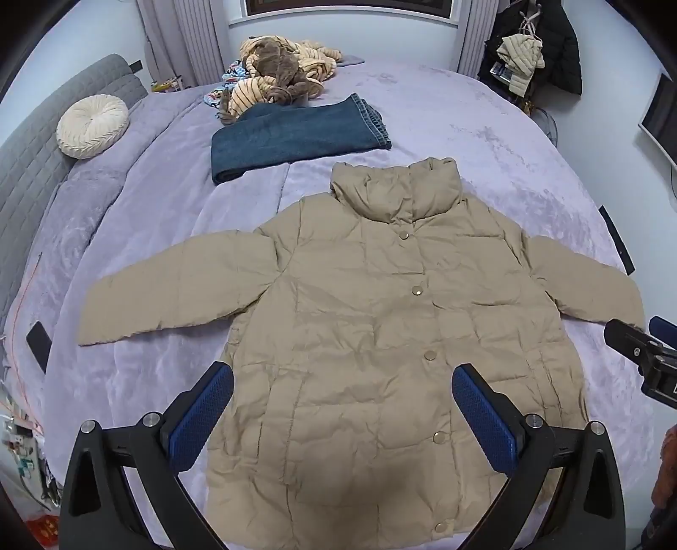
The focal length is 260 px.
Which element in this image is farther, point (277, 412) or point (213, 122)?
point (213, 122)

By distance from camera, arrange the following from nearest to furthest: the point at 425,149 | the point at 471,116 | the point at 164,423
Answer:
the point at 164,423 → the point at 425,149 → the point at 471,116

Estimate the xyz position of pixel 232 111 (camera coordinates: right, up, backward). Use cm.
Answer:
(-31.7, 52.2, -58.8)

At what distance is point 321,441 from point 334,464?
0.032 metres

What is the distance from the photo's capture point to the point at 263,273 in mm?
369

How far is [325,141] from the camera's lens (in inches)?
21.24

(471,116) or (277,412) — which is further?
(471,116)

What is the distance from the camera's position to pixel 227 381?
0.104 meters

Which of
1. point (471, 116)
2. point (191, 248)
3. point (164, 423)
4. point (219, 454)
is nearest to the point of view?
point (164, 423)

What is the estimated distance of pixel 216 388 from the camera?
0.305 ft

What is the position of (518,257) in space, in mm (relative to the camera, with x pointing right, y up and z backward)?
(309, 55, -376)

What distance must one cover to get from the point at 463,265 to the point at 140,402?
561mm

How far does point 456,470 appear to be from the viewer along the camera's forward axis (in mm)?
230

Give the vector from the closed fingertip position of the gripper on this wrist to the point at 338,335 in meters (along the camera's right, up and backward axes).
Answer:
(-0.002, -0.025, -0.197)

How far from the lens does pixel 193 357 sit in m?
0.333

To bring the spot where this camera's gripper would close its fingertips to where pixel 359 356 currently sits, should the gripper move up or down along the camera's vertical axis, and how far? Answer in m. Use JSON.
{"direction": "down", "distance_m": 0.047}

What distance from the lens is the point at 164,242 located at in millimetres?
426

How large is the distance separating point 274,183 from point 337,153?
167 mm

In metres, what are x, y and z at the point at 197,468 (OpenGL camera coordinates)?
(-0.199, -0.250, -0.257)

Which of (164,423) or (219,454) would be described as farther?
(219,454)

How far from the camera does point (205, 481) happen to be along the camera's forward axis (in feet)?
0.812

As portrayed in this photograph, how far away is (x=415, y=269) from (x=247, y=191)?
363mm

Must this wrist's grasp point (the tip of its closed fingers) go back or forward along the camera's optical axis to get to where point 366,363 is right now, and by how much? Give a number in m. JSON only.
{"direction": "forward", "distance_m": 0.169}

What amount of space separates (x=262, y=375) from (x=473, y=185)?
531mm

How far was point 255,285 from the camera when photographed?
14.15 inches

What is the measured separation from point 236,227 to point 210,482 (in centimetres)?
41.9

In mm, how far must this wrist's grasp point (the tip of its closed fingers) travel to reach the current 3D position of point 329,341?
195
